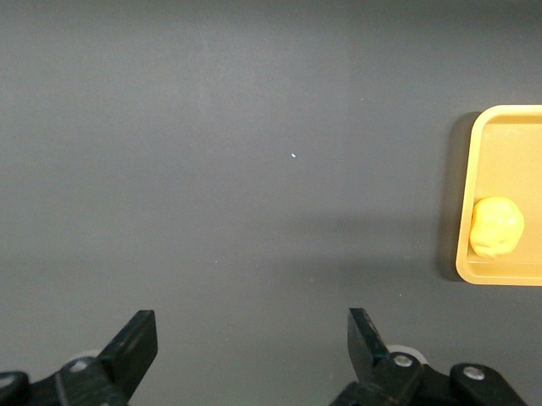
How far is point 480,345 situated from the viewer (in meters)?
0.550

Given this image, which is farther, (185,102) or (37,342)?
(37,342)

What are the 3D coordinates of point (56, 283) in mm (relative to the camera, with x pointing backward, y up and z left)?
(-570, -135, 381)

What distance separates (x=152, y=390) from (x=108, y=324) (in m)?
0.151

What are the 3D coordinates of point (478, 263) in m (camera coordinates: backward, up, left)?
(-0.513, -0.090, -0.322)

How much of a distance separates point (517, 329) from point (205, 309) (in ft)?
1.722

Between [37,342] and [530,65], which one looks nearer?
[530,65]

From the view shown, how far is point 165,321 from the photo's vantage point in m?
0.573

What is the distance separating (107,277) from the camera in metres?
0.562

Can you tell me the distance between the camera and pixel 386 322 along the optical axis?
551 mm

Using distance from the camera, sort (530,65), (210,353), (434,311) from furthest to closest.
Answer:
1. (210,353)
2. (434,311)
3. (530,65)

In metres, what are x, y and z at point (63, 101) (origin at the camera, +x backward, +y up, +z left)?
(-0.504, 0.164, 0.325)

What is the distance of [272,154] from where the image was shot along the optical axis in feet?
1.652

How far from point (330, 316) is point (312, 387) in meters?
0.145

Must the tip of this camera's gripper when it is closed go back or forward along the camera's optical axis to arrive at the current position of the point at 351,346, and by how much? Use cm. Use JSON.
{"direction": "back", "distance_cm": 2.1}

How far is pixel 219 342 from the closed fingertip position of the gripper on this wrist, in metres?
0.456

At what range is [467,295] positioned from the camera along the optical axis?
1.751ft

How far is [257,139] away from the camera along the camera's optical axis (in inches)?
19.71

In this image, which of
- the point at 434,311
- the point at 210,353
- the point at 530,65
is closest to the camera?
the point at 530,65

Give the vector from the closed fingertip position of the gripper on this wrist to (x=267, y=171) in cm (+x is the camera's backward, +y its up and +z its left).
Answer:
(-34.5, 11.7, 0.0)

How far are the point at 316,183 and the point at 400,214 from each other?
14.1 cm

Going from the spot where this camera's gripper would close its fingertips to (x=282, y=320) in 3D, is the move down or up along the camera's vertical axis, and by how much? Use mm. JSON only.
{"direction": "down", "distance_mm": 134}

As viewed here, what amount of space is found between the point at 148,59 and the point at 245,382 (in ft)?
1.852

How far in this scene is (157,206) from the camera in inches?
20.91

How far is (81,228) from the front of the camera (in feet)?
1.791

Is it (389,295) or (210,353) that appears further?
(210,353)

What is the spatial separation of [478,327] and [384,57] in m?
0.463
